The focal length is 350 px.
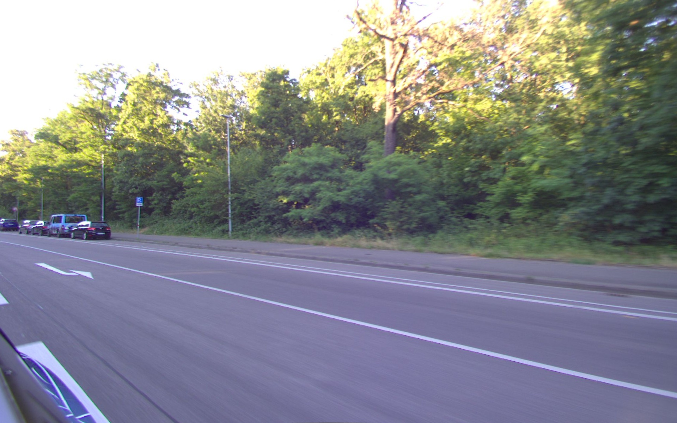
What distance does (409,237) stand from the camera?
56.6ft

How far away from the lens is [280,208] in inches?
857

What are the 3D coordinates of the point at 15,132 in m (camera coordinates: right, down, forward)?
(-68.87, -16.46, 76.26)

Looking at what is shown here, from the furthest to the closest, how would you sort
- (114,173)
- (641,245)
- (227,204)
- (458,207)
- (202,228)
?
(114,173)
(202,228)
(227,204)
(458,207)
(641,245)

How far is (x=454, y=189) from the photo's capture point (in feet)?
68.3

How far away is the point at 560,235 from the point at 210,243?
63.1ft

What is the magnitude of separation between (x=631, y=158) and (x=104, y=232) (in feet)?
107

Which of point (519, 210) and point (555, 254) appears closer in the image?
point (555, 254)

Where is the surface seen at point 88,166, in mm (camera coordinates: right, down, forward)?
(-28677, -5036, 41249)

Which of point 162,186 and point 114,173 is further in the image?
point 114,173

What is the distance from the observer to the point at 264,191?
23630 mm

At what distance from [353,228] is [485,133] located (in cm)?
1214

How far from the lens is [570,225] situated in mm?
14512

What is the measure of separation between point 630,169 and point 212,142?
90.7 ft

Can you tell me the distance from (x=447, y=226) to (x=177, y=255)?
1345 cm

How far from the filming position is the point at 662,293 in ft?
25.5

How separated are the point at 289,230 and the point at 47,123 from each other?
195 feet

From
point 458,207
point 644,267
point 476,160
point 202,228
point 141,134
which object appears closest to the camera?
point 644,267

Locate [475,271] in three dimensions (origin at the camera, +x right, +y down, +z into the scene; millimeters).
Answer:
(4243, 1770, 10476)

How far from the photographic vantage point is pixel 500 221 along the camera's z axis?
62.0 feet

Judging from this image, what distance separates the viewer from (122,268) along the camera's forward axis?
11.0 m

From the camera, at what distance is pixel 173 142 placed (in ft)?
121

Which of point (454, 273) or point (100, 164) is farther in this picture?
point (100, 164)
